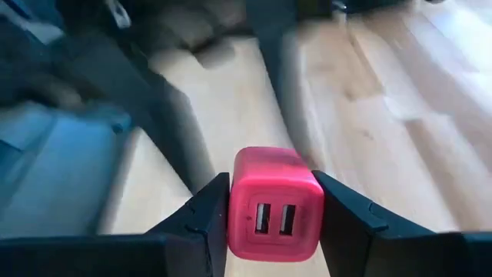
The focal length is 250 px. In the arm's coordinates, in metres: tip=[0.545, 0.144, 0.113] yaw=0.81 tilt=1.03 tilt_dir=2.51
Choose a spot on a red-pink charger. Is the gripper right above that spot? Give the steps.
Red-pink charger: pixel (277, 195)
Going straight down, the gripper lands at: (274, 179)
Gap right in the image ≈ 0.002 m
Gap up in the image ≈ -0.016 m
Image right, in the arm's axes = (cos(yaw), sin(yaw)) = (cos(0.81), sin(0.81)) = (0.689, 0.724)
Image up, in the arm's axes = (-sin(yaw), cos(yaw)) = (-0.724, 0.689)
Move = gap right × image right + gap up × image up = 0.002 × (0.689, 0.724) + (-0.016) × (-0.724, 0.689) = (0.013, -0.010) m
New position = tip + move = (0.545, 0.144) + (0.013, -0.010) = (0.558, 0.134) m
Length of the move = √(0.013² + (-0.010)²) = 0.016 m
Lined up (within 0.02 m)? 0.016 < 0.02, so yes
